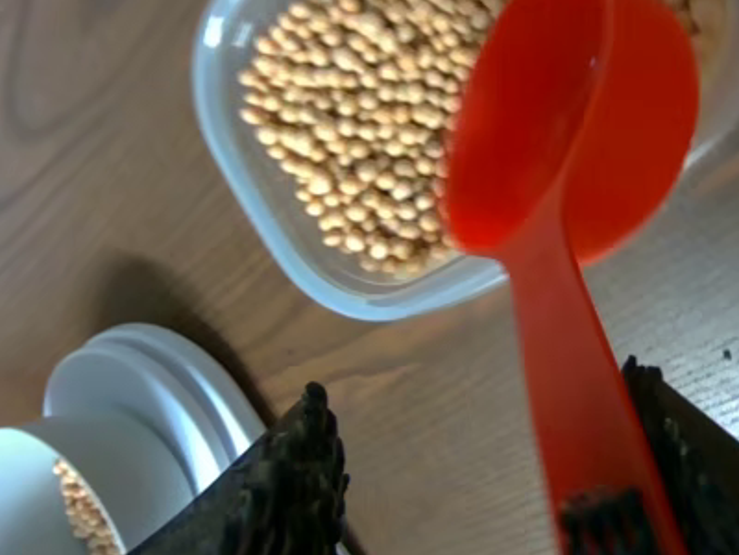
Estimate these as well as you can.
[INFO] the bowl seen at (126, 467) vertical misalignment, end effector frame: down: 14.3 centimeters
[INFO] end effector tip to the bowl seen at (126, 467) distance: 24.5 centimeters
